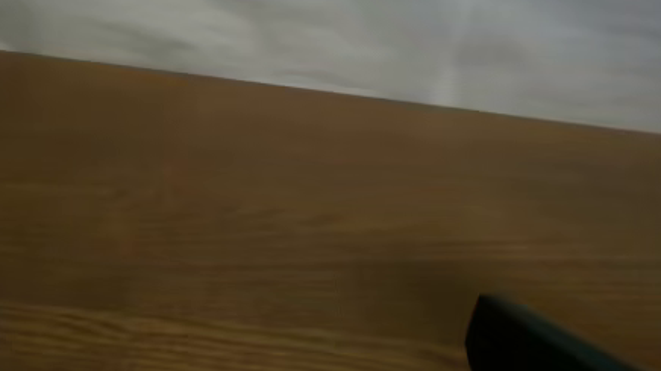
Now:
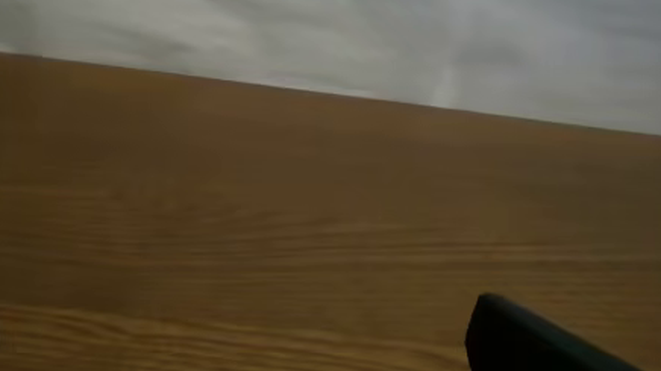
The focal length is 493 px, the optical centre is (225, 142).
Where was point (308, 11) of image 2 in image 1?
[309, 9]
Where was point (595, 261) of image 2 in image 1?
[596, 260]
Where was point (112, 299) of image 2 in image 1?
[113, 297]
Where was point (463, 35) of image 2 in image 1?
[464, 34]
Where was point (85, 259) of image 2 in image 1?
[85, 258]
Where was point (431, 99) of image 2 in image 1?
[432, 97]
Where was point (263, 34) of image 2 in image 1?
[263, 32]
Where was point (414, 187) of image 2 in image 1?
[415, 185]
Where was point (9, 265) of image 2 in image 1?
[9, 264]
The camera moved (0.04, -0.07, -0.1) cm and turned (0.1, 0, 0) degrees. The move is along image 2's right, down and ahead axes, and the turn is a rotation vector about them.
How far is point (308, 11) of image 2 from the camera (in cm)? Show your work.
Match in image 1: (309, 9)
Lens distortion: small
Corrected for the turn = (309, 9) rotated by (-0.1, 0, 0) degrees = (309, 10)
Parallax in x = 309 - 308 = 1 px, too small to triangulate
Depth ≈ 59.7 cm
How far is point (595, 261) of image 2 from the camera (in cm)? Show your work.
Match in image 1: (596, 260)
Lens distortion: small
Corrected for the turn = (596, 260) rotated by (-0.1, 0, 0) degrees = (596, 261)
Parallax in x = 596 - 595 = 1 px, too small to triangulate
Depth ≈ 40.3 cm
